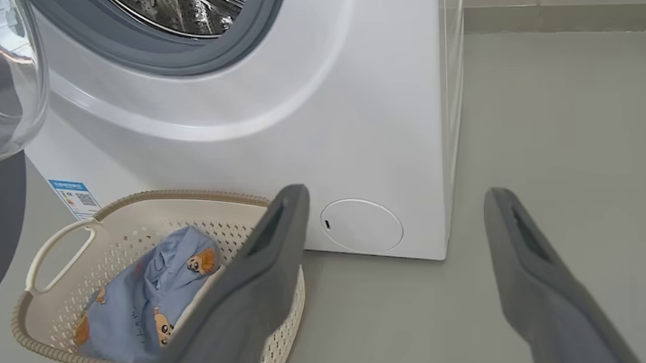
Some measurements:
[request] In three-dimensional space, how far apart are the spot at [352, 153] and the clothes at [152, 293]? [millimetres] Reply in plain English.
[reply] Close to 298 mm.
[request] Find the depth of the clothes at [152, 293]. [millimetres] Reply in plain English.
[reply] Looks like 580 mm.
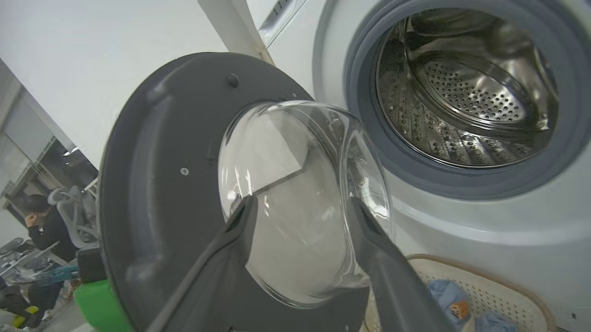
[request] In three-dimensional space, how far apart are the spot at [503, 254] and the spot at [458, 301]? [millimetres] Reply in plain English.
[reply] Close to 130 mm.
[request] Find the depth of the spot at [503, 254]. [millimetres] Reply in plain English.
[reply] Looks like 368 mm.
